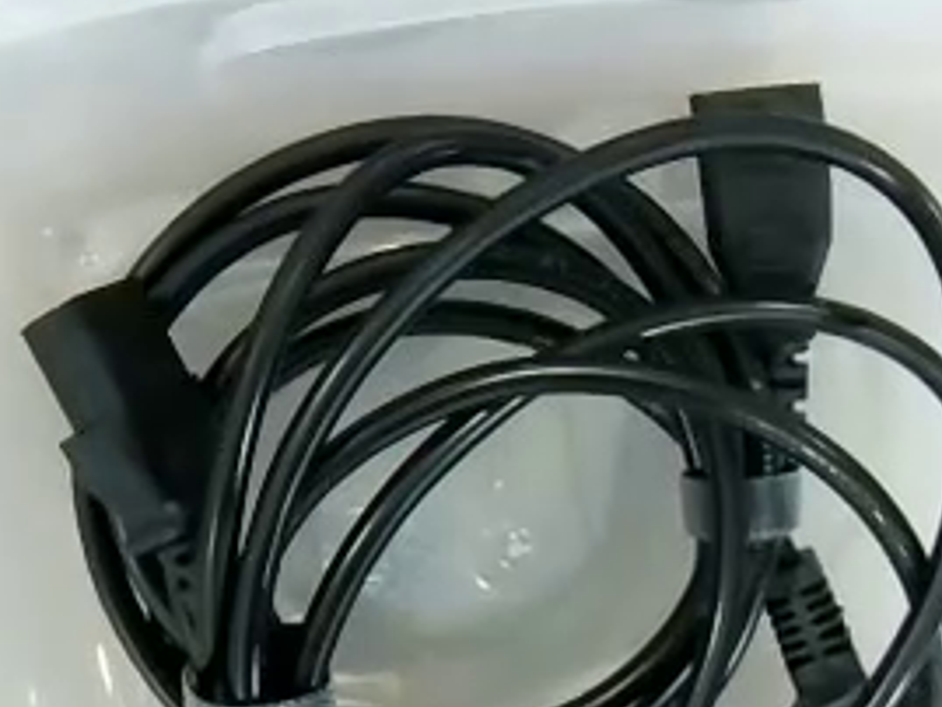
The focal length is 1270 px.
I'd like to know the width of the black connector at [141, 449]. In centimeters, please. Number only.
2.4
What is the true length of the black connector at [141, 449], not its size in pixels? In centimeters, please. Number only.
4.1
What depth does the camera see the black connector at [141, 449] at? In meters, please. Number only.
0.194
